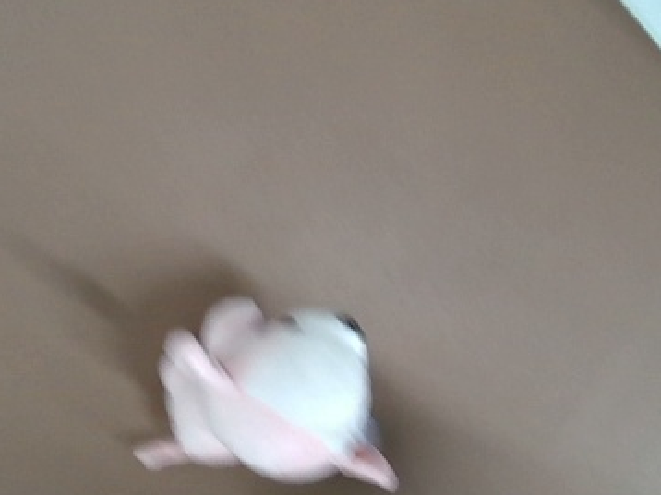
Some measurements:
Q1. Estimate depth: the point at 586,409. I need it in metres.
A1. Seen from the camera, the point at 586,409 lies at a depth of 0.711 m.

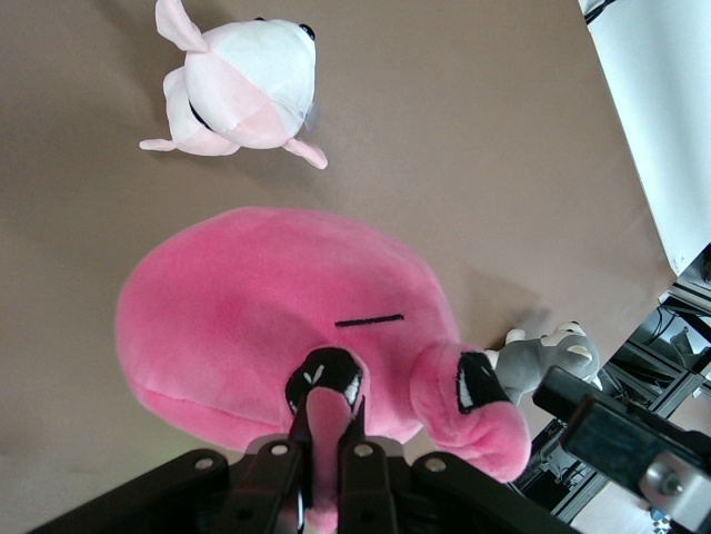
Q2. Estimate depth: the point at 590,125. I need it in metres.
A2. Seen from the camera, the point at 590,125 lies at a depth of 0.723 m.

